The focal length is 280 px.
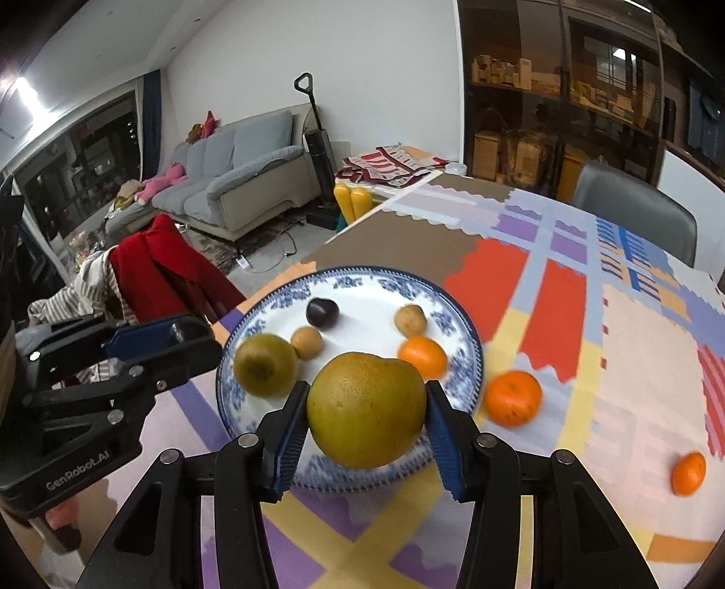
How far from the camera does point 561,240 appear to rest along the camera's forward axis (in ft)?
1.09

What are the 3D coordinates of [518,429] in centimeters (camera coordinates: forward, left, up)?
(16.5, -10.7, -8.3)

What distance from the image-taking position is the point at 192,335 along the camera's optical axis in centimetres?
12.1

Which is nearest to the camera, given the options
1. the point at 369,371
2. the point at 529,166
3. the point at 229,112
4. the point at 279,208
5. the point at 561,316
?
the point at 369,371

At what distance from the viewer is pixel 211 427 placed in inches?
7.33

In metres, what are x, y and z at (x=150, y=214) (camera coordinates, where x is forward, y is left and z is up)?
(2.549, 2.695, 1.226)

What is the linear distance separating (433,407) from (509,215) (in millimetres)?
404

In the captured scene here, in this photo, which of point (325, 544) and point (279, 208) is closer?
point (325, 544)

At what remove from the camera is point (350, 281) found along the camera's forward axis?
28.2 centimetres

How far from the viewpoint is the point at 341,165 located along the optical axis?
1.80 m

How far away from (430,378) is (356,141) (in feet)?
6.07

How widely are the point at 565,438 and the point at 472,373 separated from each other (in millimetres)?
92

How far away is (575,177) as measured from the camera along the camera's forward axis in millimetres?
765

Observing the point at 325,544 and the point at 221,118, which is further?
the point at 221,118

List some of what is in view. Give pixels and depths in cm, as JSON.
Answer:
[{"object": "dark plum", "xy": [322, 311], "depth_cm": 23.5}, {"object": "green pear", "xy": [265, 365], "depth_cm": 17.9}, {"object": "tangerine", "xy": [422, 356], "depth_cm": 18.8}, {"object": "yellow-green pear", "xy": [365, 410], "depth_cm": 9.2}, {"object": "blue-and-white plate", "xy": [458, 313], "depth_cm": 23.2}]

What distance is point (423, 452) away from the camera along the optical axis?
154 millimetres

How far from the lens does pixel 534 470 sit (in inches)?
2.46

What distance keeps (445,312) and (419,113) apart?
152.2 centimetres
